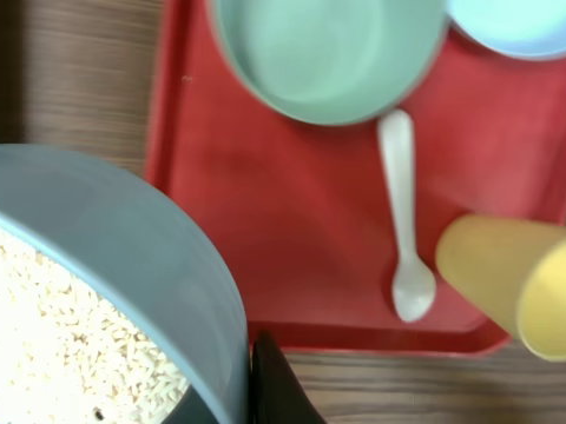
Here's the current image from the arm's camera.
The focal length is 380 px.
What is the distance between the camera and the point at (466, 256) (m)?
0.255

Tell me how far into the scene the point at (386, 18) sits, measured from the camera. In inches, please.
9.2

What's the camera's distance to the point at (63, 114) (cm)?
20.5

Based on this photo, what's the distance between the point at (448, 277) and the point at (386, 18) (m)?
0.175

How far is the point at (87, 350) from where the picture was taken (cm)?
9.0

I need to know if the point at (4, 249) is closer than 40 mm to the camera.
No

